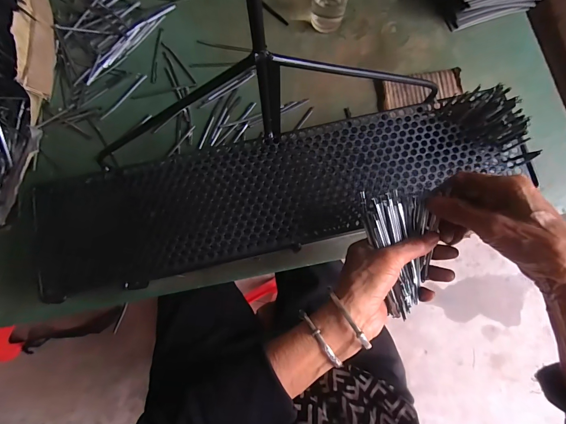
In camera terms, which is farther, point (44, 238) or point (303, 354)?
point (44, 238)

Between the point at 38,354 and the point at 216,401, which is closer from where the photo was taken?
the point at 216,401

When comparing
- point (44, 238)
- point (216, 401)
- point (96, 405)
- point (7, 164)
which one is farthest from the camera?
point (96, 405)

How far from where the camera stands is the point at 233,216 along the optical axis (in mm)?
365

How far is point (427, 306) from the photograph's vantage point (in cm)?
99.2

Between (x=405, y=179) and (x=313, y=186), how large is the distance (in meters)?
0.115

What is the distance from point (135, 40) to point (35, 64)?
6.07 inches

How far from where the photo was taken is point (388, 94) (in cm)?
48.1

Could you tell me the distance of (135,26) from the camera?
50.7 cm

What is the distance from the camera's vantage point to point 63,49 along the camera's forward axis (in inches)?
19.44

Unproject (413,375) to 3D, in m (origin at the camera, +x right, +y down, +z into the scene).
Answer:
(0.417, 0.524, 0.974)

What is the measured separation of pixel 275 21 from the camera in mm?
504

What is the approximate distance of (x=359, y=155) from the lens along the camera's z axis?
382 millimetres

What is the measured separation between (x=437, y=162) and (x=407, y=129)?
0.183 feet

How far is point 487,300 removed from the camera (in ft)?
3.421

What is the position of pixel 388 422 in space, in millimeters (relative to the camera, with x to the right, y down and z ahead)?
(125, 250, 359)

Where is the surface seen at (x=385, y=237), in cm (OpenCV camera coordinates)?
(10.4, 2.6, 30.9)

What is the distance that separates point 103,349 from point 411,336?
99.6 centimetres

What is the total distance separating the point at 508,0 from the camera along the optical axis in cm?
49.2

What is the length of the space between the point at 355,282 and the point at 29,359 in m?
1.172

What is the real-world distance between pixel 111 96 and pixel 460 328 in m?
1.168

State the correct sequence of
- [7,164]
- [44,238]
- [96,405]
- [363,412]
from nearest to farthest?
[363,412]
[44,238]
[7,164]
[96,405]

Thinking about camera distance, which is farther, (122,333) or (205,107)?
(122,333)
